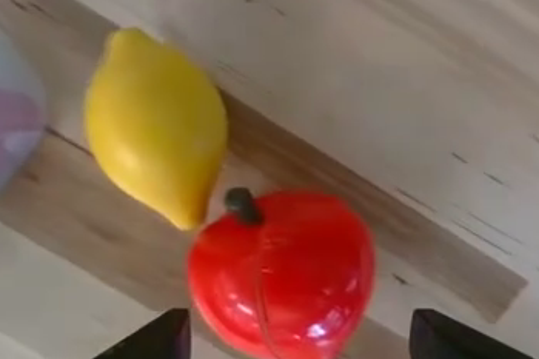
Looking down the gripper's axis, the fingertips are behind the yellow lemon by 5 cm.
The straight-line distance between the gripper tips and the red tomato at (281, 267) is 4 cm.
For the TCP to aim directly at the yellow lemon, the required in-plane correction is 4 cm to the left and 4 cm up.
